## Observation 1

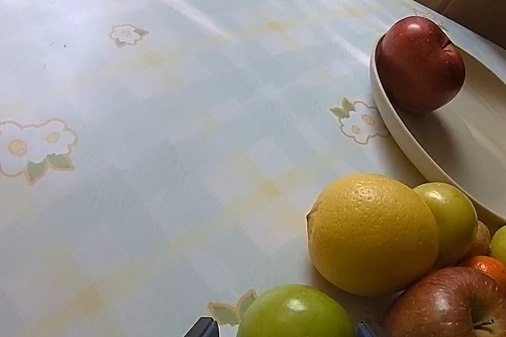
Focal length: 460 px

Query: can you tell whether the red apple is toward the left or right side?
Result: right
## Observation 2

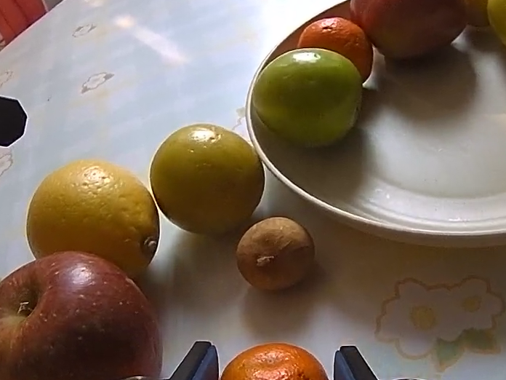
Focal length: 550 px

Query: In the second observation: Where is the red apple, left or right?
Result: left
